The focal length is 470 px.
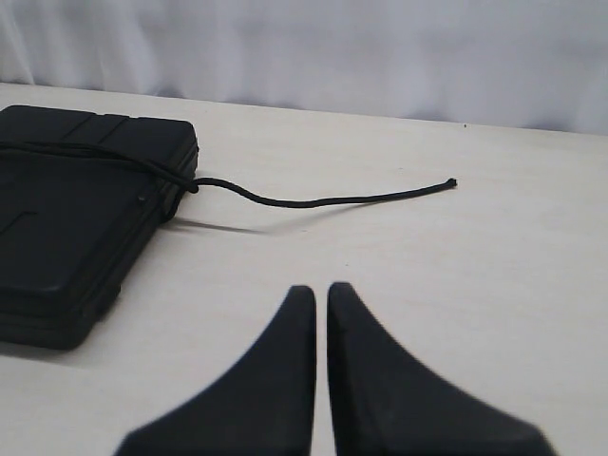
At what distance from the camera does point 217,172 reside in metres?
0.53

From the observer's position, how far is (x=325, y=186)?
1.703ft

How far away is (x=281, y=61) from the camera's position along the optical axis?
2.268ft

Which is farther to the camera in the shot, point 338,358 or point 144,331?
point 144,331

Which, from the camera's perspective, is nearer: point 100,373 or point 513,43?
point 100,373

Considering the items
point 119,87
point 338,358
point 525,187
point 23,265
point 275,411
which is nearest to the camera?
point 275,411

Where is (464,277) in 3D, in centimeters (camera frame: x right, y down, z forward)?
(13.9, 5.9, 40.7)

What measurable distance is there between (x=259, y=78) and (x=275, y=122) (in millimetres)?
97

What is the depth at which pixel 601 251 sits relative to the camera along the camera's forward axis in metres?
0.45

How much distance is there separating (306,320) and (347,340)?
0.01 m

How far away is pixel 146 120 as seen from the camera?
0.48 metres

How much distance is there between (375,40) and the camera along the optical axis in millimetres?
657

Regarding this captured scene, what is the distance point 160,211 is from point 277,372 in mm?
347

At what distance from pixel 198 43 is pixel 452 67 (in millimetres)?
368

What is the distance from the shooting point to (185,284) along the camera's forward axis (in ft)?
1.25

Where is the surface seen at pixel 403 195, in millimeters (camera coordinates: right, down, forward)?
(110, -15, 512)

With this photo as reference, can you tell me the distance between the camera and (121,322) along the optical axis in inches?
13.57

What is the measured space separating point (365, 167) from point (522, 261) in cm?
20.6

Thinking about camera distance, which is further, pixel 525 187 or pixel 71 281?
pixel 525 187

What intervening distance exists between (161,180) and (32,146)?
0.408 feet

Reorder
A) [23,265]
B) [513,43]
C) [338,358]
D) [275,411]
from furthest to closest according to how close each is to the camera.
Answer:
1. [513,43]
2. [23,265]
3. [338,358]
4. [275,411]

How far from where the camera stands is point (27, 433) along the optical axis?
27.5 cm

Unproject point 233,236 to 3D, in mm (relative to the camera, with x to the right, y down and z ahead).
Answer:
(-65, 25, 435)
